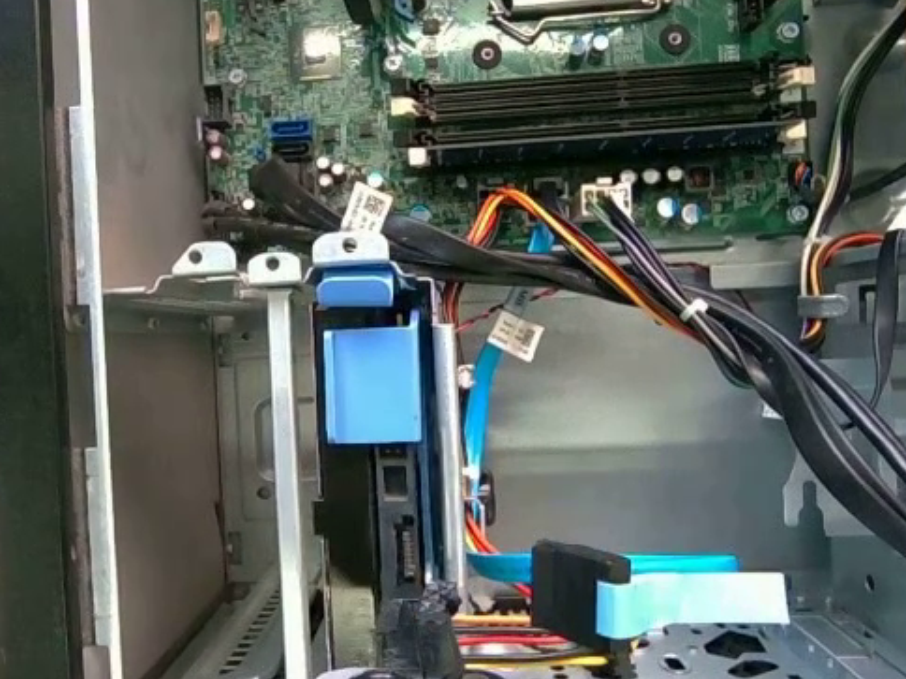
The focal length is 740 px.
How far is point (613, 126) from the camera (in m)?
0.29
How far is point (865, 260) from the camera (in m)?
0.25
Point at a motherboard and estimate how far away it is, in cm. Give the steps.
Position in the image: (437, 45)
Edge pixels: (204, 62), (805, 62)
Size in pixels = 805 - 204 = 601 px
True size ≈ 24.0 cm
Distance from the camera = focal length * true size / size in pixels = 740 * 24.0 / 601 = 29.6 cm
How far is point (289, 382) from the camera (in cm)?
17.3
